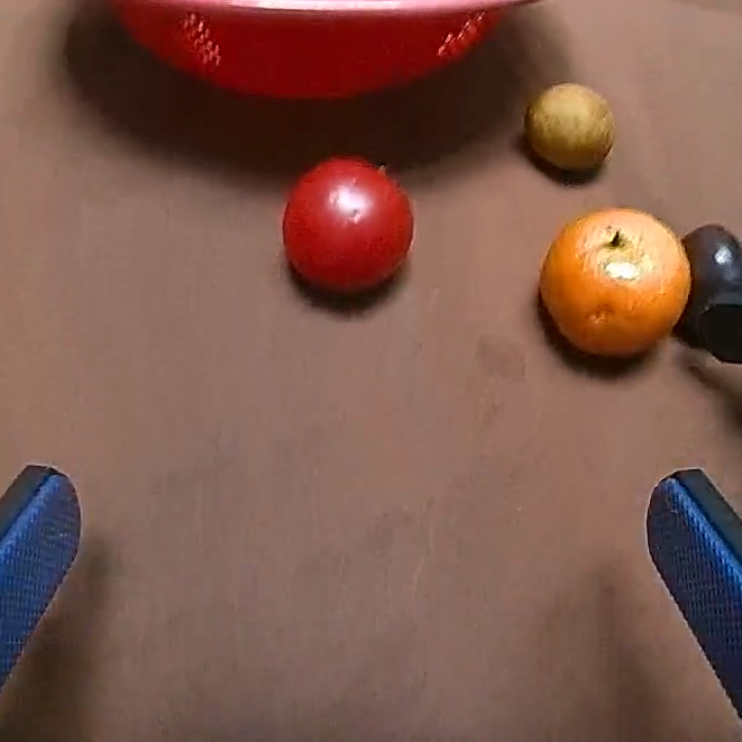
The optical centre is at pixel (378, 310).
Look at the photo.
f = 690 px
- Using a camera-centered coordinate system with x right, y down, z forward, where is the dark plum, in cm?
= 9.4, -0.4, 16.6
